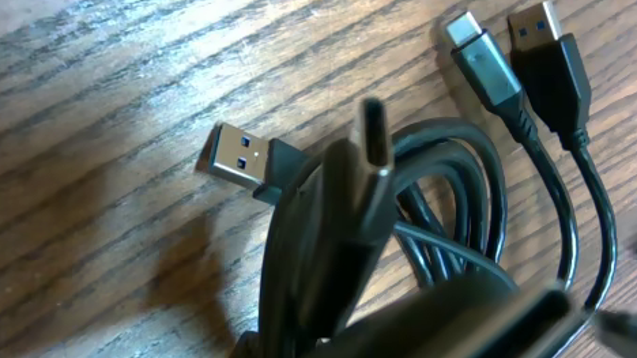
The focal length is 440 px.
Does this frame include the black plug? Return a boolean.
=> True
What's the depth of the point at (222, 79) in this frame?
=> 4 inches
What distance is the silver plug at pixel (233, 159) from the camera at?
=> 4 inches
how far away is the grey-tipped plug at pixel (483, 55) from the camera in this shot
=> 5 inches
